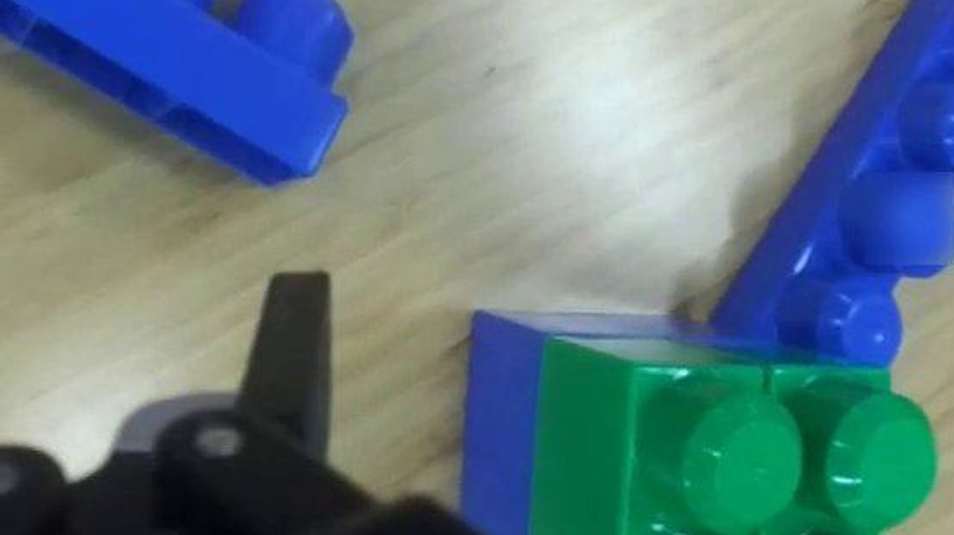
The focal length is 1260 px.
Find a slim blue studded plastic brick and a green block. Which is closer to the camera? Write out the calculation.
Slim blue studded plastic brick: pixel (863, 229), depth ≈ 32.6 cm
Green block: pixel (725, 465), depth ≈ 23.2 cm
Depths: 23.2 < 32.6
Closer: green block
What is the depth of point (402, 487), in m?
0.310
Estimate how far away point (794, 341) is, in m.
0.320
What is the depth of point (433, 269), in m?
0.311
